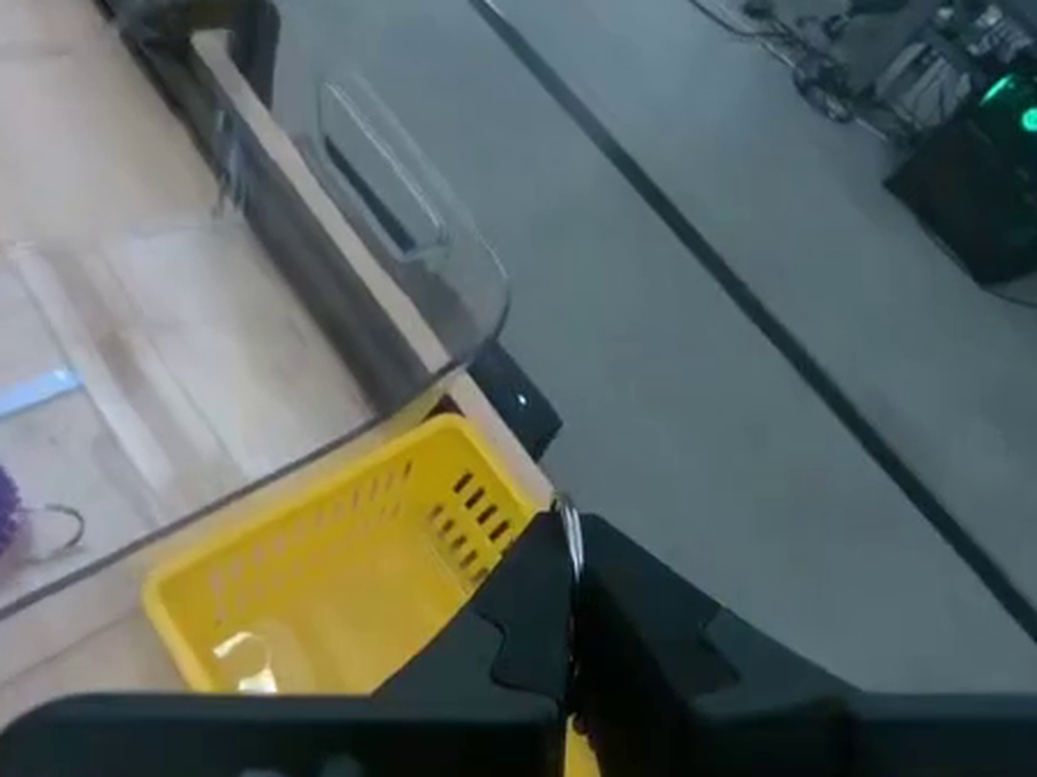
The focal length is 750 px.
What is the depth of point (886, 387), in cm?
184.3
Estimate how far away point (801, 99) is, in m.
2.429
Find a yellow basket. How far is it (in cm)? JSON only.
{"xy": [362, 575], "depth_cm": 26.7}
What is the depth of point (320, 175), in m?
0.337
